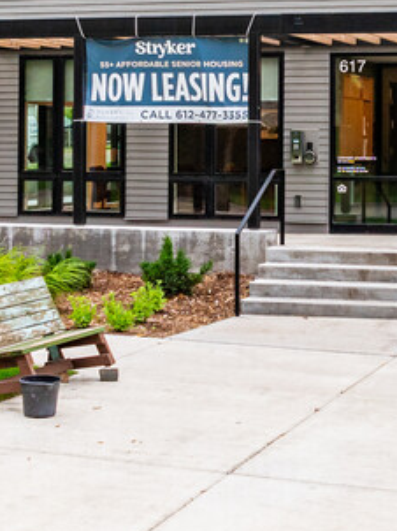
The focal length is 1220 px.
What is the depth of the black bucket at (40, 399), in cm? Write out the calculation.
Opposite edges: (40, 374), (40, 418)
Actual size ≈ 29.7 cm
Apparent size = 418 − 374 = 44 px
Distance = focal length × actual size / apparent size = 1220 × 29.7 / 44 = 823.5 cm
